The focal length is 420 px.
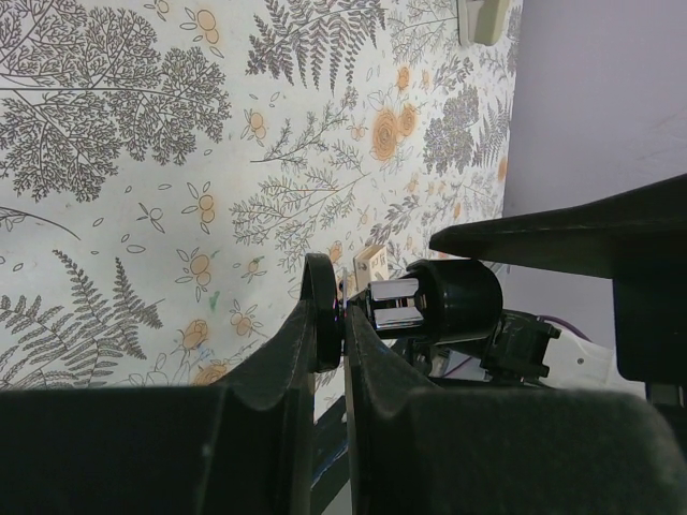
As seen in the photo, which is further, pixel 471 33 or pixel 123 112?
pixel 471 33

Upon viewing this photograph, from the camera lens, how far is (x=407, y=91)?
393 mm

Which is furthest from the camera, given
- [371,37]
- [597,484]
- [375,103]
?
[375,103]

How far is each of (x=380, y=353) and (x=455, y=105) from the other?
0.453m

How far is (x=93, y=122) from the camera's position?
187mm

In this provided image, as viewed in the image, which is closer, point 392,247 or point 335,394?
point 335,394

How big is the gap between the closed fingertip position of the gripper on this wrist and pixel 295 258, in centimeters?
17.2

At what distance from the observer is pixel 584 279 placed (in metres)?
0.737

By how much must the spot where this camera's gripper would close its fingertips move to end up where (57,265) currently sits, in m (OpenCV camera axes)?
(-0.124, -0.016, 0.038)

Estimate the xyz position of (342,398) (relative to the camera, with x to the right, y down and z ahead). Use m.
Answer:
(0.008, 0.138, 0.424)

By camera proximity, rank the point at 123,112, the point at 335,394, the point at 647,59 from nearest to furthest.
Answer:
the point at 123,112, the point at 335,394, the point at 647,59

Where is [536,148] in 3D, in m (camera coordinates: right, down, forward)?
(0.332, -0.186, 0.691)

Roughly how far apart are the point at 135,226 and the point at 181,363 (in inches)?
3.54

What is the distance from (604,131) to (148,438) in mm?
756

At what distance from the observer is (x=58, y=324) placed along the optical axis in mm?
194

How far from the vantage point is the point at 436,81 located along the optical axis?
433mm

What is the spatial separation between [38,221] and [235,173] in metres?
0.108

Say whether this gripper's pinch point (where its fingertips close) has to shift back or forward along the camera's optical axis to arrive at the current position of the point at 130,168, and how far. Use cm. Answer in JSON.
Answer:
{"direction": "forward", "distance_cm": 5.5}

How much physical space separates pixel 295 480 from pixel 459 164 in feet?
1.677

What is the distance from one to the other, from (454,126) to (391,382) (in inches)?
18.47

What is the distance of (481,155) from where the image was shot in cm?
58.2

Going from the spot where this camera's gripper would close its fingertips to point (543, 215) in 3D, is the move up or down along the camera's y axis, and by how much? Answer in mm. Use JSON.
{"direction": "up", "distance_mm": 31}

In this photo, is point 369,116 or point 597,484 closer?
point 597,484

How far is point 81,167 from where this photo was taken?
0.187 metres

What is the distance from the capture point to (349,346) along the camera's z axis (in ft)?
0.341

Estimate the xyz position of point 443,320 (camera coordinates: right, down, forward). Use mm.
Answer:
(34, 18, 132)

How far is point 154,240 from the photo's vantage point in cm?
22.3
